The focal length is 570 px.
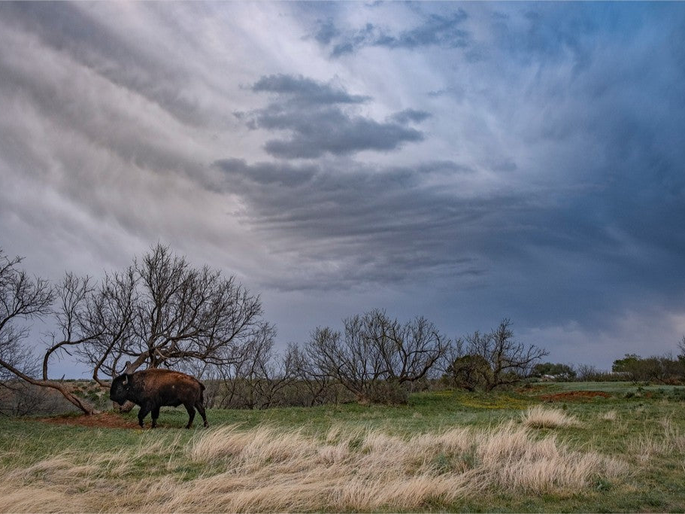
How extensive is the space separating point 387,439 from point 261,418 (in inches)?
420

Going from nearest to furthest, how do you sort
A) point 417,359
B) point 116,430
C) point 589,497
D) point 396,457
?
1. point 589,497
2. point 396,457
3. point 116,430
4. point 417,359

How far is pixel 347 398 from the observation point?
125 ft

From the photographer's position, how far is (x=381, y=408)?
2635 cm

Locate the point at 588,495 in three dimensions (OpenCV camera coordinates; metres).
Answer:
(3.83, 3.72, 9.04)

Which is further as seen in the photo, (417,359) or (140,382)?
(417,359)

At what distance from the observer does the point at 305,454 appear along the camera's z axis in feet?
37.0

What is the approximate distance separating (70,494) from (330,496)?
3.94 meters

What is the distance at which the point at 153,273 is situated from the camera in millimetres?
24160

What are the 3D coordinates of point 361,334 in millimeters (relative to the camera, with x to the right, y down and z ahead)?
(1062, 4434, 32755)

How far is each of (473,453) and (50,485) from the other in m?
7.70

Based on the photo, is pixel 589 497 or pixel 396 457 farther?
pixel 396 457

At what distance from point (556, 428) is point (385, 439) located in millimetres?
6557

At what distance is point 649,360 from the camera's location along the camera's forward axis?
50448 millimetres

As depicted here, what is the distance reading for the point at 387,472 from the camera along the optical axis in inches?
382

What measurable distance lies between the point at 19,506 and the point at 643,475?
1002 centimetres

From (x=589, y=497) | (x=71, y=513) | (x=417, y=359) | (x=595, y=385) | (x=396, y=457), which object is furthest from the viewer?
(x=595, y=385)

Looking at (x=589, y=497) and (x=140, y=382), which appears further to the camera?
(x=140, y=382)

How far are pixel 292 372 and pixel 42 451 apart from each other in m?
27.9

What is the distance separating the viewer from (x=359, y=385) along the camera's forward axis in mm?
32061

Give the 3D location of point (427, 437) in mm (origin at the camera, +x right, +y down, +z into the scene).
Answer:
(1897, 4046, 12895)

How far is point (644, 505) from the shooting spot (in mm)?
8592

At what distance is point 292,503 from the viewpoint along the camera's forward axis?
8123 millimetres
